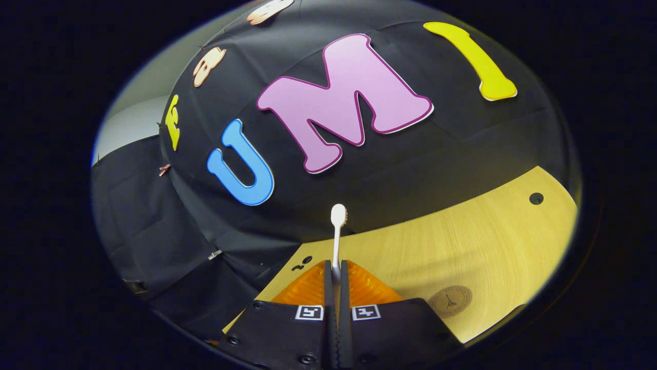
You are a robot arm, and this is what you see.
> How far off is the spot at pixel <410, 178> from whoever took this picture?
14.7 inches
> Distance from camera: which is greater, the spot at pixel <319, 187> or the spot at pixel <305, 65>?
the spot at pixel <319, 187>
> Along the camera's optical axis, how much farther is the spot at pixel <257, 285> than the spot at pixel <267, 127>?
18.3 inches
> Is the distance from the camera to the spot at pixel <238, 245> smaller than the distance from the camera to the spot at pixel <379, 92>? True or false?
false
